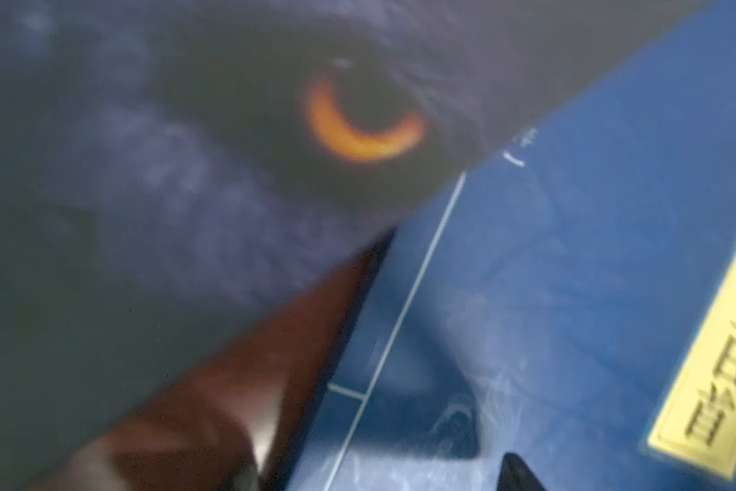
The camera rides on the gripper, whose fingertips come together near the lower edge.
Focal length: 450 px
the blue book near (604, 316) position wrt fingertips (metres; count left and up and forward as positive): (-0.052, 0.023, 0.020)
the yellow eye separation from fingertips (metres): 0.066
